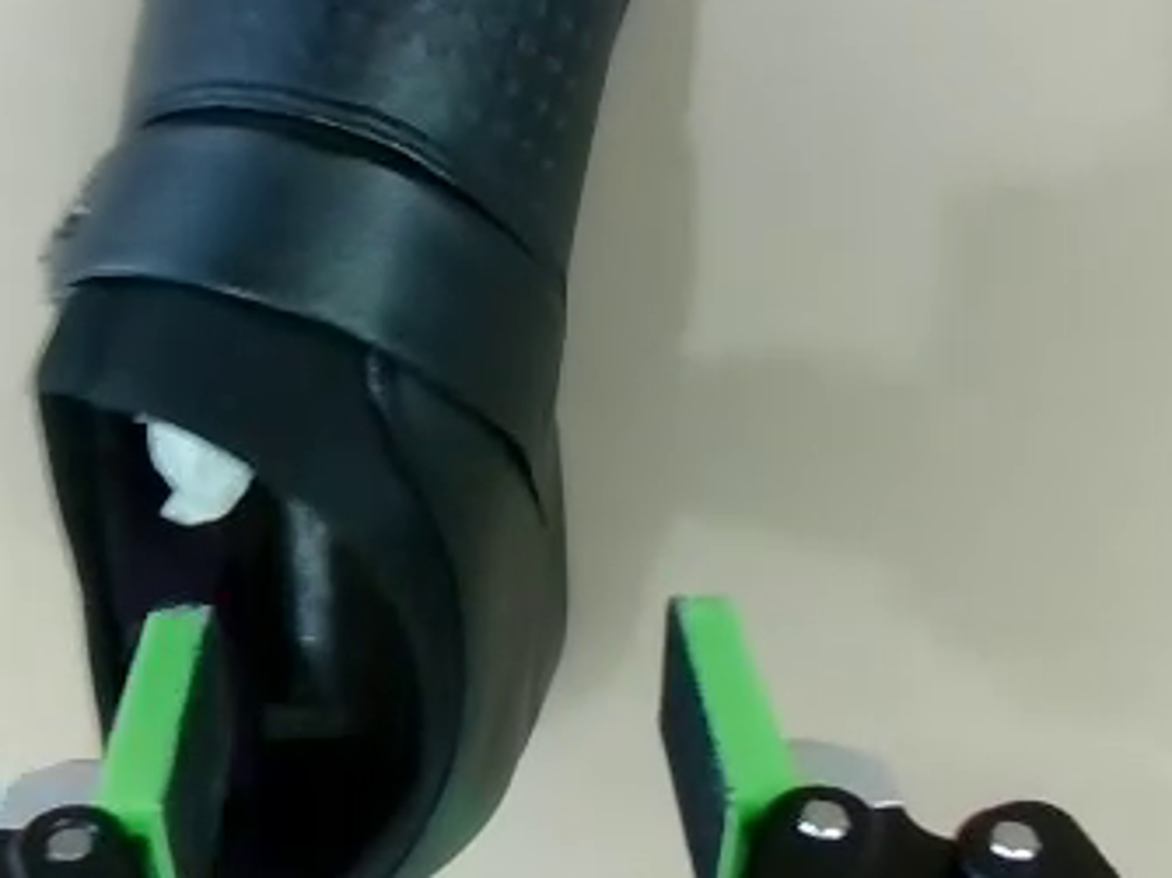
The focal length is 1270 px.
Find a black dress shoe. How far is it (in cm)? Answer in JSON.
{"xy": [323, 232], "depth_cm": 15.8}
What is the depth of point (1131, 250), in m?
0.191
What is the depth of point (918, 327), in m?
0.210
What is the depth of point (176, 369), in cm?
15.6
